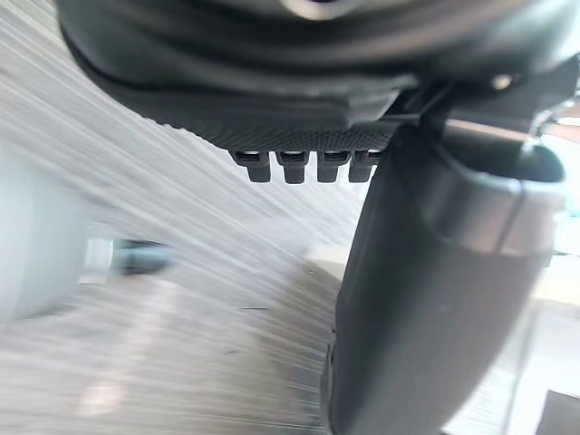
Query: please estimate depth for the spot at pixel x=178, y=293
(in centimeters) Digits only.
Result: 63.0
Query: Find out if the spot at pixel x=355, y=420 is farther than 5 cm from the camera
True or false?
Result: True.
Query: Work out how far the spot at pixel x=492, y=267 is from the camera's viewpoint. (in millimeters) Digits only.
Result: 46
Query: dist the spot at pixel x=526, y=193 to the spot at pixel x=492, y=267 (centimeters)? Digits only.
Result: 1.3
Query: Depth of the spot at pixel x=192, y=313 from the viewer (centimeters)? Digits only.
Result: 65.6
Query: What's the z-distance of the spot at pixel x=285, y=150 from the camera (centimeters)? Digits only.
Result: 7.9
